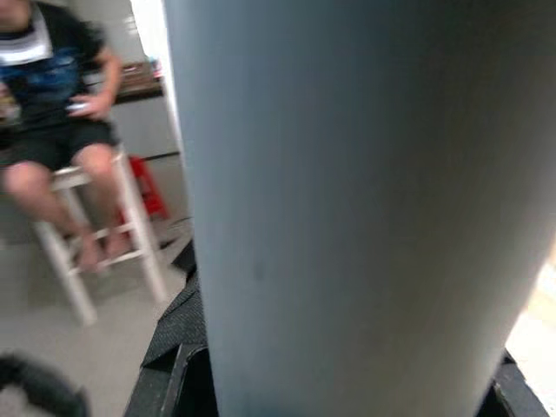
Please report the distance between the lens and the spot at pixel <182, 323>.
approx. 6.8cm
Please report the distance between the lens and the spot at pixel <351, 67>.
approx. 3.9cm
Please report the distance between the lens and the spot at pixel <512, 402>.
approx. 6.0cm
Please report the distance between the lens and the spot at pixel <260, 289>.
approx. 5.4cm
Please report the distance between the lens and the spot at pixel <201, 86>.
approx. 4.8cm
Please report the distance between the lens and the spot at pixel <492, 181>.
approx. 4.4cm
